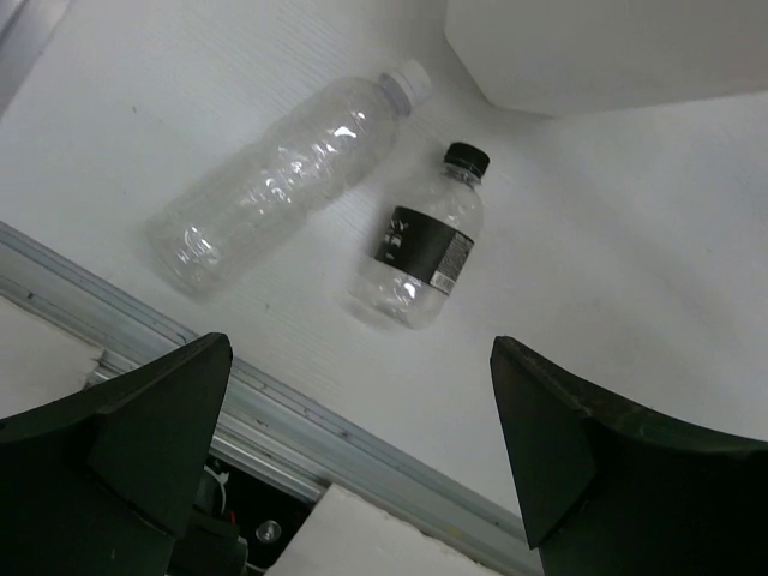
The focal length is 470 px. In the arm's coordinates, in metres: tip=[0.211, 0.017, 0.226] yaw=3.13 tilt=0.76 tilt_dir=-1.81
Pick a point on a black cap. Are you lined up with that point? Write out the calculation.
Black cap: pixel (462, 155)
Spot straight below the gripper: (310, 271)
Gap right in the image: about 0.105 m
Gap up in the image: about 0.084 m
Image right, in the arm's axes = (cos(yaw), sin(yaw)) = (cos(3.13), sin(3.13)) = (-1.000, 0.012)
Image up, in the arm's axes = (-sin(yaw), cos(yaw)) = (-0.012, -1.000)
Move = gap right * image right + gap up * image up = 0.105 * (-1.000, 0.012) + 0.084 * (-0.012, -1.000) = (-0.106, -0.083) m
New position = tip + move = (0.211, 0.017) + (-0.106, -0.083) = (0.105, -0.066) m
Length of the move = sqrt((-0.106)^2 + (-0.083)^2) = 0.135 m
Lined up (within 0.02 m)? 0.135 >= 0.02, so no
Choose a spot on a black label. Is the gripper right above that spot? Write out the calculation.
Black label: pixel (423, 246)
Spot straight below the gripper: (310, 271)
Gap right in the image: about 0.072 m
Gap up in the image: about 0.022 m
Image right, in the arm's axes = (cos(yaw), sin(yaw)) = (cos(3.13), sin(3.13)) = (-1.000, 0.012)
Image up, in the arm's axes = (-sin(yaw), cos(yaw)) = (-0.012, -1.000)
Move = gap right * image right + gap up * image up = 0.072 * (-1.000, 0.012) + 0.022 * (-0.012, -1.000) = (-0.072, -0.021) m
New position = tip + move = (0.211, 0.017) + (-0.072, -0.021) = (0.139, -0.004) m
Length of the move = sqrt((-0.072)^2 + (-0.021)^2) = 0.075 m
Lined up (within 0.02 m)? 0.075 >= 0.02, so no
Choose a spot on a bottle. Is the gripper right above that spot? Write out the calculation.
Bottle: pixel (318, 150)
Spot straight below the gripper: (310, 271)
Gap right in the image: about 0.007 m
Gap up in the image: about 0.089 m
Image right, in the arm's axes = (cos(yaw), sin(yaw)) = (cos(3.13), sin(3.13)) = (-1.000, 0.012)
Image up, in the arm's axes = (-sin(yaw), cos(yaw)) = (-0.012, -1.000)
Move = gap right * image right + gap up * image up = 0.007 * (-1.000, 0.012) + 0.089 * (-0.012, -1.000) = (-0.008, -0.089) m
New position = tip + move = (0.211, 0.017) + (-0.008, -0.089) = (0.203, -0.072) m
Length of the move = sqrt((-0.008)^2 + (-0.089)^2) = 0.089 m
Lined up (within 0.02 m)? 0.089 >= 0.02, so no
